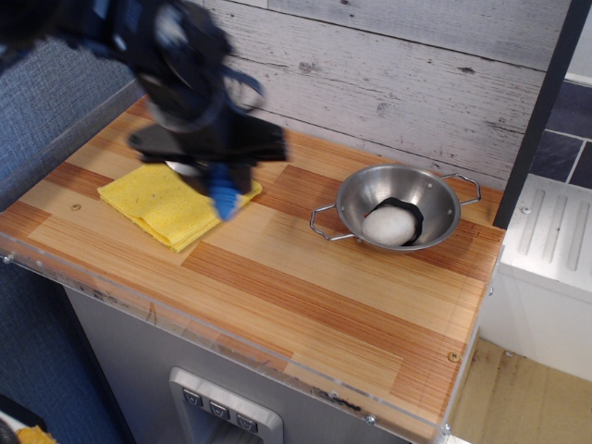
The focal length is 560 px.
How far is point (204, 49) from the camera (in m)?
0.274
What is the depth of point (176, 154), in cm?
36.7
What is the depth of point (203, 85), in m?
0.285
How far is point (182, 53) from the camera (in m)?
0.256
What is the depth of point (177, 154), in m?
0.367
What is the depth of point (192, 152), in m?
0.351
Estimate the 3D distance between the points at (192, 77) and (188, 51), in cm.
1.5
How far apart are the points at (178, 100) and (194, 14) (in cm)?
4.4
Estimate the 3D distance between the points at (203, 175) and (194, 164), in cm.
2.3
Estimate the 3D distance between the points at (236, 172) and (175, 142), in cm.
4.7
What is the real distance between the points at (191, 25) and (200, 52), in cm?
1.9
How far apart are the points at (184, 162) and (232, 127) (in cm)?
4.2
